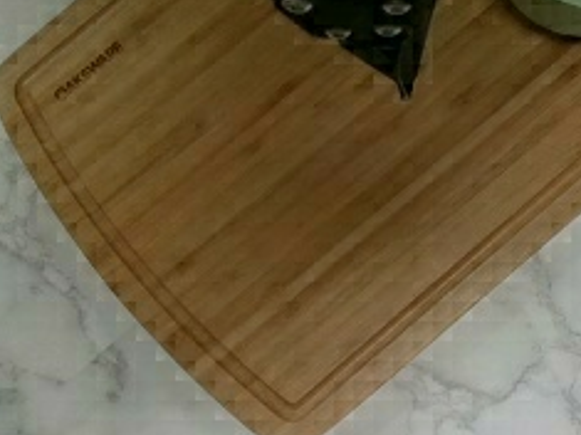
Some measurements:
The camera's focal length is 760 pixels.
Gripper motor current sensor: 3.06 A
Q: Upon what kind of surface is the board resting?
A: The board is resting on a white and grey marble-patterned surface.
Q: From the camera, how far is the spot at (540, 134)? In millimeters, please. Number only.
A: 436
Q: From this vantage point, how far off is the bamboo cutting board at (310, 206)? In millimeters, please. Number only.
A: 447
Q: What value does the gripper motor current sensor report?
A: The gripper motor current sensor reports 3.06 A.
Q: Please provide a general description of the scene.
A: A wooden board with striped grain and a groove along its border rests on a pale, marbled surface with grey veins. A dark, pointed object with shiny round spots extends into view at the top, and part of a rounded object is visible in the upper right corner.
